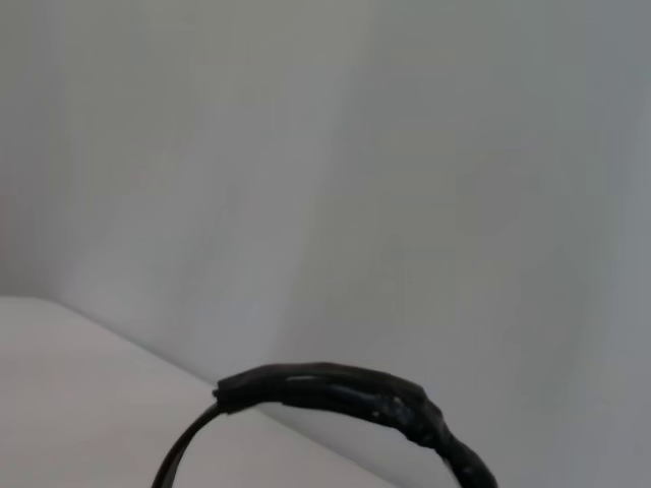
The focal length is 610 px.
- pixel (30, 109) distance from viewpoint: 35.8in
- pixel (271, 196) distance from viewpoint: 24.9in
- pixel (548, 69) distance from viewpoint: 18.6in
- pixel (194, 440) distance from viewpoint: 19.9in
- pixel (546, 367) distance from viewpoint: 18.3in
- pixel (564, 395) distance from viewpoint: 18.0in
